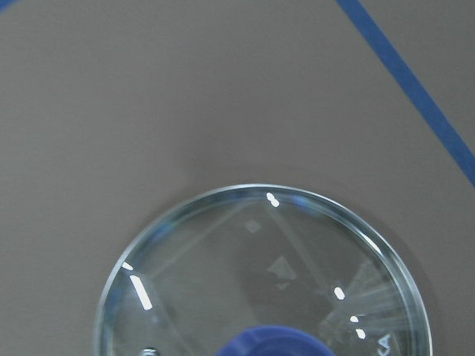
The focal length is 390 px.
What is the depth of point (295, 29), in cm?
21.4
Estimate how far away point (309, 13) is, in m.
0.214
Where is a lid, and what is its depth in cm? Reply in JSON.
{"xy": [255, 279], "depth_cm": 21.2}
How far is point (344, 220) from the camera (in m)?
0.211
